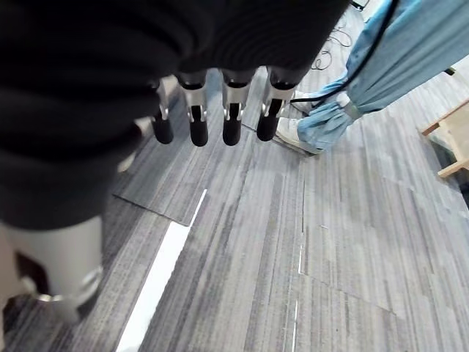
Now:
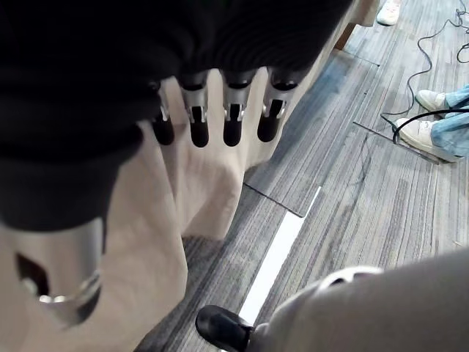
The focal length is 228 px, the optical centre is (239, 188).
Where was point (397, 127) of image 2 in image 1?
moved
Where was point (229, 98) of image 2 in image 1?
on the gripper
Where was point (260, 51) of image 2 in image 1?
on the gripper
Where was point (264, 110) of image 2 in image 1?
moved
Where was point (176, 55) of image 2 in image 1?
on the gripper
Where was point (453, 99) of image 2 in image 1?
moved
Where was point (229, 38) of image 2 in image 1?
on the gripper
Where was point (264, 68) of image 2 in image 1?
on the gripper
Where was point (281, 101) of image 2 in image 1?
on the gripper
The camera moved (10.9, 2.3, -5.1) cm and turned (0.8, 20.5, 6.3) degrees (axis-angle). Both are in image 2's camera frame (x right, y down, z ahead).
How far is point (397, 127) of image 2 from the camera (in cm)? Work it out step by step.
In image 1: it moved, so can't triangulate
Depth ≈ 5.1 cm
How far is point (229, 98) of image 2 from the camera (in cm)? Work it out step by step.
In image 1: it moves with the camera, so can't triangulate
Depth ≈ 14.2 cm
